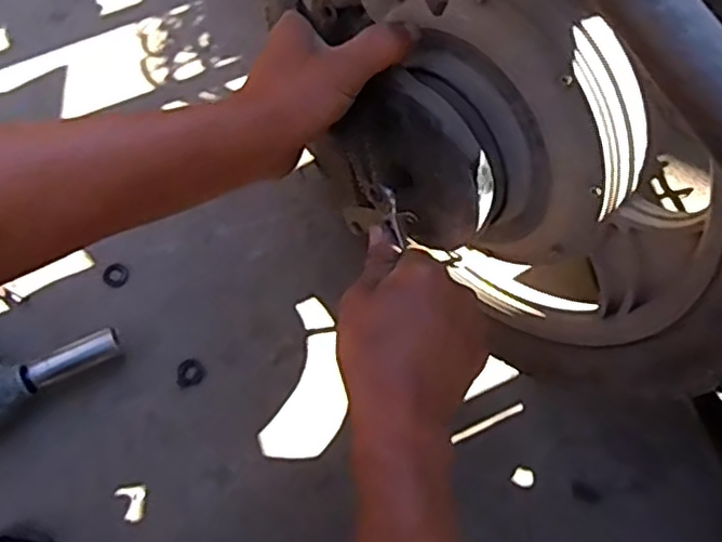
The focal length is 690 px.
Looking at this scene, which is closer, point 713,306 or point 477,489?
point 713,306

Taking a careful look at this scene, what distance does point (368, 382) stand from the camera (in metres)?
0.394

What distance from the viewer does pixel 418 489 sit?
1.166 ft

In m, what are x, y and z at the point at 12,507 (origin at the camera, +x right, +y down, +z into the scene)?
(-0.290, 0.196, 0.592)

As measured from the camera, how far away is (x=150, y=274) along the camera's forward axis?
0.661 m

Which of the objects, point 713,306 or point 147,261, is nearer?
point 713,306

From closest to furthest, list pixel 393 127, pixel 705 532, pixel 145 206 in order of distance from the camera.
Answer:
pixel 145 206
pixel 393 127
pixel 705 532

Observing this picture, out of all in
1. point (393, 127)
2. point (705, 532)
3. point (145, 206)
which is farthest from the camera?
point (705, 532)

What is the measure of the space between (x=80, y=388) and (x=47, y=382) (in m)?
0.028

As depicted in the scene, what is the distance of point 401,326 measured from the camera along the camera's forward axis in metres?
0.399

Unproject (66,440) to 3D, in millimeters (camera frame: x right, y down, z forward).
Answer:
(-255, 145, 611)

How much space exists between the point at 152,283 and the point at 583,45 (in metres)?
0.448

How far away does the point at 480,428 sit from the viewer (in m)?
0.631

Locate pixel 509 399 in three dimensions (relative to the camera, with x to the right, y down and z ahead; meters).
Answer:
(0.136, 0.116, 0.641)

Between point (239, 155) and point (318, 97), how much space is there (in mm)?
56

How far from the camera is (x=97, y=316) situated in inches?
25.20

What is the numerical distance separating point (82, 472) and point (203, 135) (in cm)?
37.9

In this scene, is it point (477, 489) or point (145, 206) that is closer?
point (145, 206)

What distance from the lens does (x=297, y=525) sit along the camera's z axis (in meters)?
0.607

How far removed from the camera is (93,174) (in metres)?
0.329

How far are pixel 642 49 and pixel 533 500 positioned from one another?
0.481 metres

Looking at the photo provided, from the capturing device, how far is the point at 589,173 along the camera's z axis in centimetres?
40.3

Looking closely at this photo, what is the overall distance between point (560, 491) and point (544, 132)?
1.149 feet
